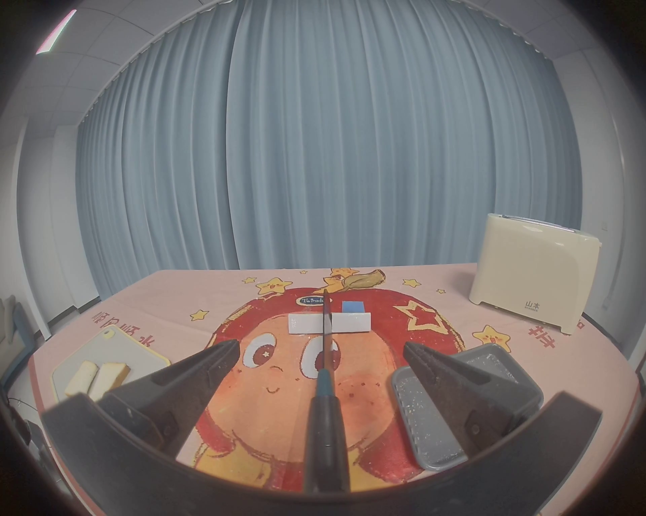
Tell me the distance between the surface at <399, 106> and the surface at <321, 226>. Answer in a sentence.
A straight line from the surface at <399, 106> to the surface at <321, 226> would be 79.4 cm long.
Range to the surface at <399, 106>? Answer in a sentence.
Relative to the camera, the surface at <399, 106> sits at a depth of 69.4 cm.
Camera distance of the surface at <457, 186>? Answer in a sentence.
The distance between the lens and the surface at <457, 186> is 79.3 cm.
Give an estimate of the distance between the surface at <391, 410> and the surface at <457, 186>. Answer in a sentence.
The direct distance between the surface at <391, 410> and the surface at <457, 186> works out to 110.9 cm.
What depth would a depth sensor at the camera report for the surface at <379, 223>? Answer in a sentence.
Along the camera's viewing axis, the surface at <379, 223> is 89.7 cm out.
Using depth, how far is the surface at <301, 131> from the surface at <379, 223>? Answer in a sentence.
The distance separating the surface at <301, 131> and the surface at <379, 223> is roughly 63.2 cm.
Does the surface at <391, 410> appear deeper in the image than the surface at <301, 131>?
No.
Depth estimate for the surface at <265, 363>, please. Answer in a sentence.
The photo places the surface at <265, 363> at a depth of 18.7 cm.
